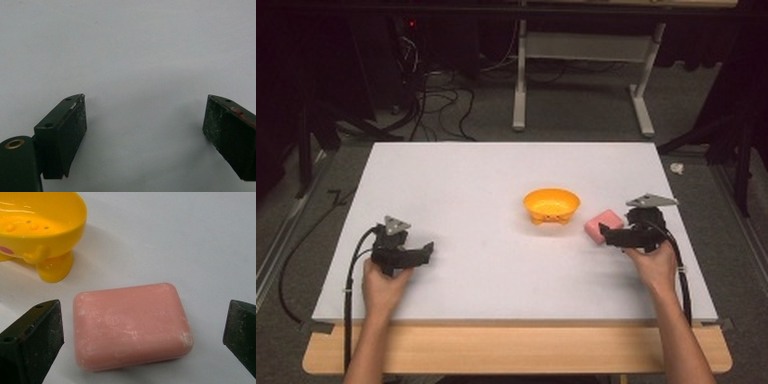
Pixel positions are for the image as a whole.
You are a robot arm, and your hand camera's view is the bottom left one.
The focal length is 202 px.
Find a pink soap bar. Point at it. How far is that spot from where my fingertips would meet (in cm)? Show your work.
Where the fingertips would meet: at (142, 314), depth: about 11.2 cm
Pink soap bar: at (132, 326), depth: about 13.1 cm
Forward = object depth - fingertip depth = 13.1 - 11.2 = 1.9 cm
Right of the fingertips: about -0.5 cm
Down from the fingertips: about 0.9 cm
Straight-line distance = sqrt(forward^2 + right^2 + down^2) = sqrt(1.9^2 + (-0.5)^2 + 0.9^2) = 2.2 cm
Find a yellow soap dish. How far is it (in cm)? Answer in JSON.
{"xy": [18, 226], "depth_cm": 18.2}
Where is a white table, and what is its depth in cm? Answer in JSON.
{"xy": [231, 248], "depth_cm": 21.2}
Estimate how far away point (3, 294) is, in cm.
17.5
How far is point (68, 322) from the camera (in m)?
0.163
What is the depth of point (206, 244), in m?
0.213
